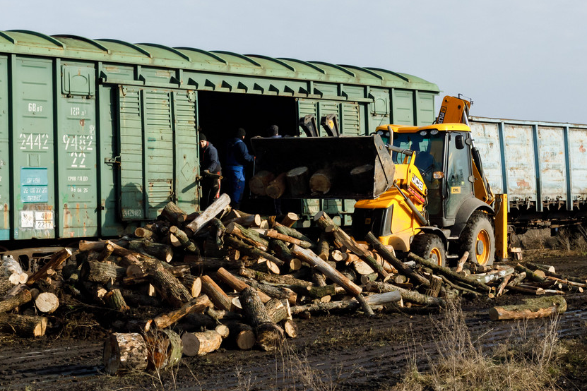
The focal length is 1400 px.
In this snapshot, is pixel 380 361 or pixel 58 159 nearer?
pixel 380 361

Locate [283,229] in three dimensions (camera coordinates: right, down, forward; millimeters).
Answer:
(-136, 472, 19251)

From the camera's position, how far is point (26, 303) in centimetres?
1565

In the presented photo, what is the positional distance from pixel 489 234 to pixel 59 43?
776 centimetres

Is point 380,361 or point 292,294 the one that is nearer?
point 380,361

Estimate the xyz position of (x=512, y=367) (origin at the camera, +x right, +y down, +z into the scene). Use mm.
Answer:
(1705, 1339, 10889)

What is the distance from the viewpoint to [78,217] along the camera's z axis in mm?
21016

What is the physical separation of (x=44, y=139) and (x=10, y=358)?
8.22 meters

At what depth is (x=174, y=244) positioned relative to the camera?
59.5 ft

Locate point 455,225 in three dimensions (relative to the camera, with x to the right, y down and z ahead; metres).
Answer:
(2.59, 0.48, 22.39)

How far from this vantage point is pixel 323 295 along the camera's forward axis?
16803 mm

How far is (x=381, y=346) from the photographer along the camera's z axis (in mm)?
13385

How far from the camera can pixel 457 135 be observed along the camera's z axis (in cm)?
2207

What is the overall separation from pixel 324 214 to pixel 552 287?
394cm

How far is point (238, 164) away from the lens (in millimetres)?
25196

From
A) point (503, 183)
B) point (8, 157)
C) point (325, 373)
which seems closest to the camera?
point (325, 373)

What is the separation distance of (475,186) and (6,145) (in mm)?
8820

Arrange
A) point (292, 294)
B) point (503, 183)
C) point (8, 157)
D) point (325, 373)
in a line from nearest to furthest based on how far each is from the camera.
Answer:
1. point (325, 373)
2. point (292, 294)
3. point (8, 157)
4. point (503, 183)

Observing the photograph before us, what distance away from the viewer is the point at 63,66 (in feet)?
69.0

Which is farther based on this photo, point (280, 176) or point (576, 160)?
point (576, 160)

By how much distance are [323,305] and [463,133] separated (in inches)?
286

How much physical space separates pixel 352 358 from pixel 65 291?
4.93 meters

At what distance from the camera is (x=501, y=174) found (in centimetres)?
3212
